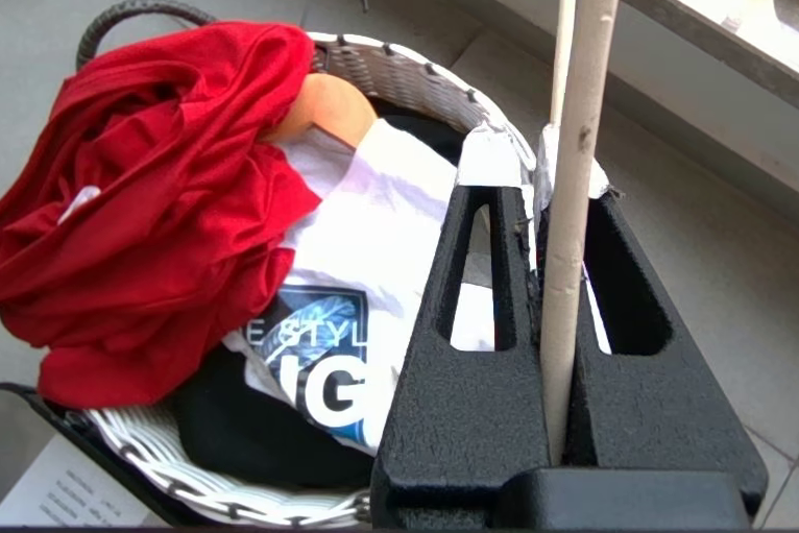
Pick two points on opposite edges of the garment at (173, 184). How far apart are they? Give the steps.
Real span: about 26.8 cm
Opposite edges: (43, 346), (298, 30)
Span in pixels = sqrt((298 - 43)^2 + (346 - 30)^2) = 406 px
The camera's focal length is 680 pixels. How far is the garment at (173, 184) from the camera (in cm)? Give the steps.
Distance from the camera = focal length * real span / span in pixels = 680 * 26.8 / 406 = 44.9 cm
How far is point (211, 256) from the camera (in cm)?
41.1
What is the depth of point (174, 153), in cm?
40.9
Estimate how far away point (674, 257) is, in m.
0.81
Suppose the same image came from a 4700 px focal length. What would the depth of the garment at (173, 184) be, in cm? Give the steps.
Distance from the camera = focal length * real span / span in pixels = 4700 * 26.8 / 406 = 310.2 cm
